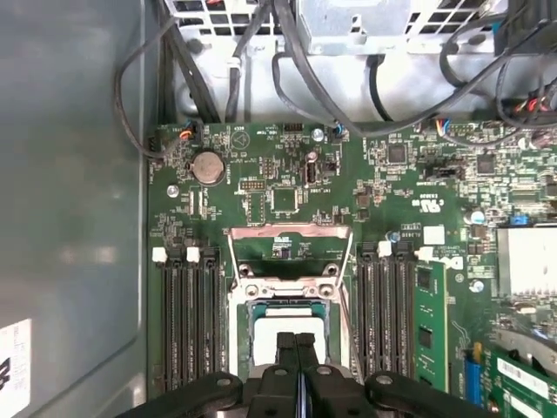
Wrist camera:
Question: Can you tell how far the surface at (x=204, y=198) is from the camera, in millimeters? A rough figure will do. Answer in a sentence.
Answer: The surface at (x=204, y=198) sits about 224 mm away.

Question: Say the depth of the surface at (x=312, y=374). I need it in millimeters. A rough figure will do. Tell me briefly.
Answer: About 114 mm from the camera.

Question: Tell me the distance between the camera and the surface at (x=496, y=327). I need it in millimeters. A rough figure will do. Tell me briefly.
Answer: 219 mm.

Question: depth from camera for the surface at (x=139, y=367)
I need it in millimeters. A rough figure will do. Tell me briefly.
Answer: About 211 mm from the camera.

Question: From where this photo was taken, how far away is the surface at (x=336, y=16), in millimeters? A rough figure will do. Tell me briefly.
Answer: About 145 mm from the camera.

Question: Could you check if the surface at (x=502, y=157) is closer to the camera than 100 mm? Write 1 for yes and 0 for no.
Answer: 0

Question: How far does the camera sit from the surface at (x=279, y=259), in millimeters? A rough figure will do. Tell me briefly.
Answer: Roughly 222 mm.

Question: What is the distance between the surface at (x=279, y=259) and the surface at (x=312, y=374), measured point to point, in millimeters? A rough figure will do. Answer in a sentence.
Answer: I'd say 111 mm.

